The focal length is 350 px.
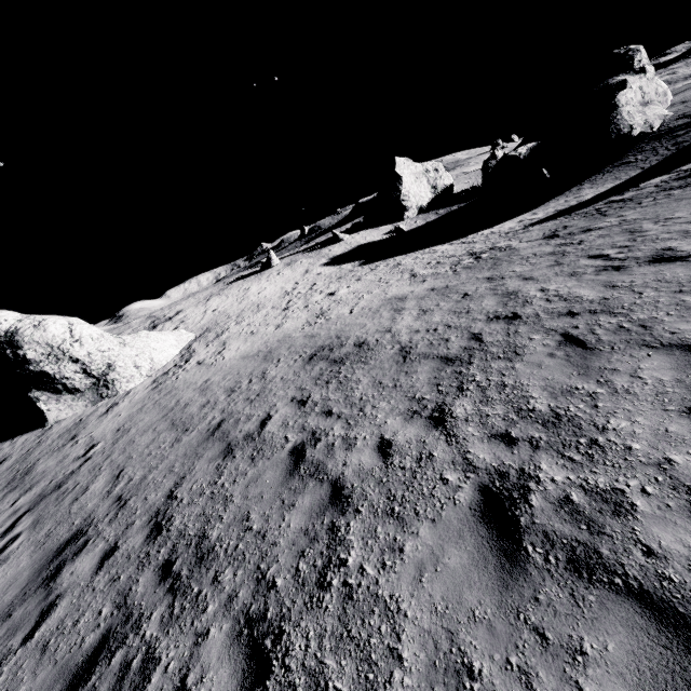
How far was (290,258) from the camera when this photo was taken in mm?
41750

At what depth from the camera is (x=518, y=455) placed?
4.73 m

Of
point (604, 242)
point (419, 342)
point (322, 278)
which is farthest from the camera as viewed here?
point (322, 278)

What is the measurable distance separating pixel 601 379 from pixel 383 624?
4639 millimetres

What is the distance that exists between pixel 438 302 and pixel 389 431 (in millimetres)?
7311

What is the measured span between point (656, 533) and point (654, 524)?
11 cm

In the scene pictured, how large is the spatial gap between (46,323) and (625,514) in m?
21.4

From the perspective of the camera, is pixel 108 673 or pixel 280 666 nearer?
pixel 280 666

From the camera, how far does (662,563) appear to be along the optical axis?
3004 millimetres

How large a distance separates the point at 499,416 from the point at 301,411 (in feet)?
15.9

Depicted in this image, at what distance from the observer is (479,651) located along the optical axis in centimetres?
303

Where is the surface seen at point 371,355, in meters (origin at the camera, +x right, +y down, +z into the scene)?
(0.79, 0.31, 10.32)

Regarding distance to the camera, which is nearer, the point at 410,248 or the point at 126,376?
the point at 126,376

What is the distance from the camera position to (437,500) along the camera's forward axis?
462 centimetres

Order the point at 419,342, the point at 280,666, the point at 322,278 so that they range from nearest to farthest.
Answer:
the point at 280,666
the point at 419,342
the point at 322,278

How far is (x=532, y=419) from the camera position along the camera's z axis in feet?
17.1

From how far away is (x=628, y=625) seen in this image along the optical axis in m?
2.76

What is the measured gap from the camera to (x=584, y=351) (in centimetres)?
618

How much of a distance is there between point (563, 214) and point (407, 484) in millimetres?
22498

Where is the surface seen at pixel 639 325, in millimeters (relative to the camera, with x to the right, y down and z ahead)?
(5246, -356, 6160)

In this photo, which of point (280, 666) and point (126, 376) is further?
point (126, 376)

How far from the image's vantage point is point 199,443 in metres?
9.62

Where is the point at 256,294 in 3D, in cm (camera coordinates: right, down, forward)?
(-765, -441, 2969)
